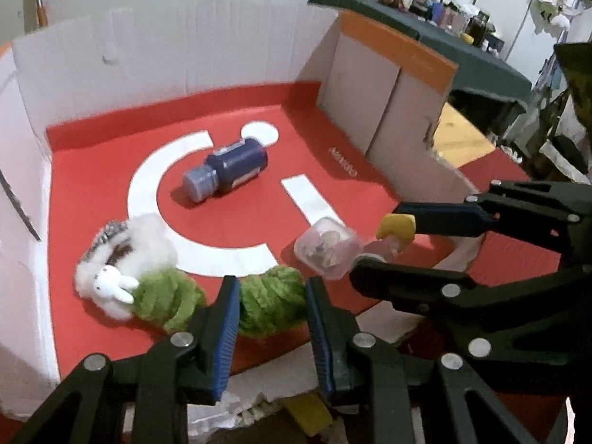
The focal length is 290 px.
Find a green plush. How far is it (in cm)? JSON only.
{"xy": [271, 301], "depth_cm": 10.6}
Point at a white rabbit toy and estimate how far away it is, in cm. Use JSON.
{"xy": [112, 285], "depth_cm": 10.5}
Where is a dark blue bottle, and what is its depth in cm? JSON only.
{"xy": [231, 170], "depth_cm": 17.4}
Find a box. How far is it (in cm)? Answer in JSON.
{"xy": [195, 59], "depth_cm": 19.4}
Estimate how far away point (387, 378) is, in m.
0.058
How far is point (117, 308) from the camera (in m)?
0.107
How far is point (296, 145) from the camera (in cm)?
22.9
